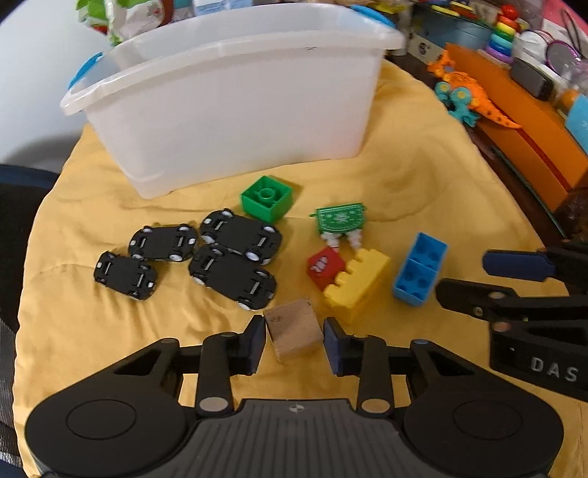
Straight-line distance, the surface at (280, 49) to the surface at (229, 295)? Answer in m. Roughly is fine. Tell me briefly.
Around 0.17m, point to point.
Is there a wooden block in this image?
Yes
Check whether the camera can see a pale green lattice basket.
No
